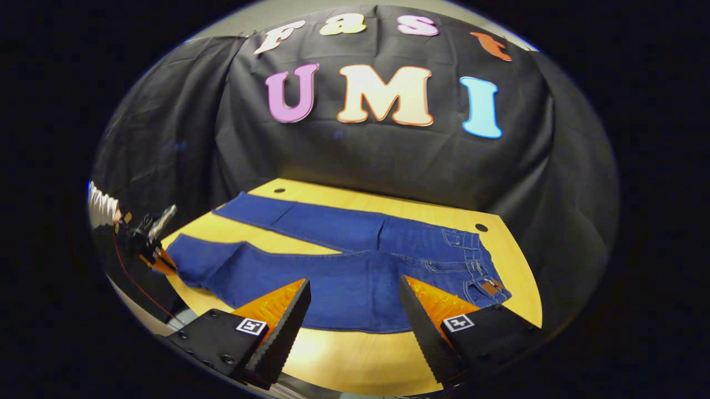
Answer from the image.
* **closer one (the surface at x=455, y=319, the surface at x=437, y=293):** The surface at x=455, y=319.
* **distance between the surface at x=307, y=78 and the surface at x=325, y=98:** 14.1 centimeters.
* **the surface at x=441, y=143 observed depth:** 51.1 centimeters.
* **the surface at x=419, y=287 distance from viewpoint:** 12.0 centimeters.
* **farther target (the surface at x=216, y=240, the surface at x=325, y=98):** The surface at x=325, y=98.
* **the surface at x=307, y=78 range from camera:** 50.0 centimeters.
